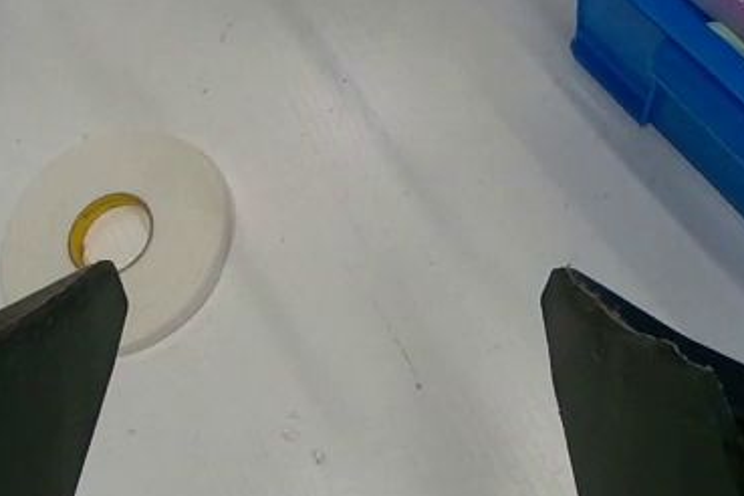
Which side, left or right, should the arm veer to avoid clipping the roll?
(A) right
(B) left
Answer: A
Pushing the roll from its right side in the image, would it travel toward the middle or the edge of the photo?
(A) the middle
(B) the edge
Answer: B
